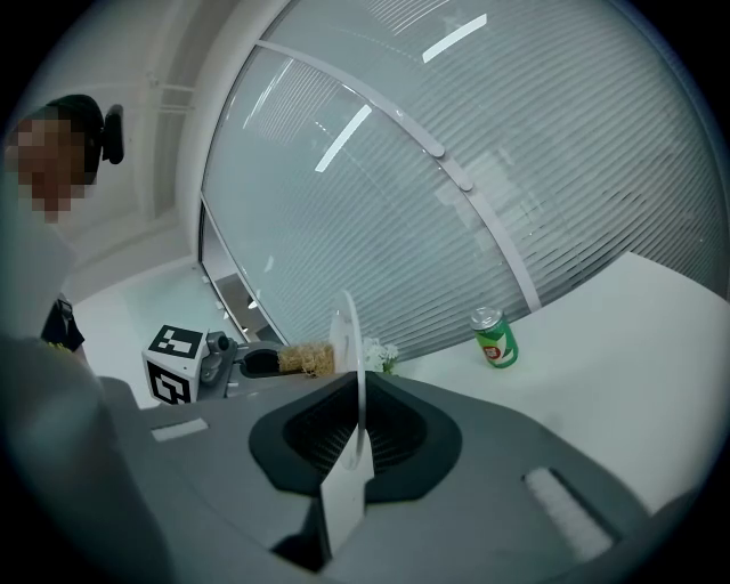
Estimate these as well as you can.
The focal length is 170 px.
- What depth would a depth sensor at the camera report for the spot at (294, 172)?
- 51.6 cm
- Between the spot at (376, 143) and the spot at (294, 172), how far is it?
- 31.3 cm
- Distance from camera to the spot at (213, 346): does it exceed 35 cm?
- no
- Using depth, how far is the spot at (217, 305) from the spot at (476, 229)?
- 214.0 cm
- Is the spot at (217, 305) nearer than 300 cm to the camera or not?
- yes
- Can you tell how far the spot at (376, 143) is from the camera?
- 37.1 cm
- Of the spot at (476, 229) and the spot at (405, 308), which lies nearer to the camera?
- the spot at (476, 229)
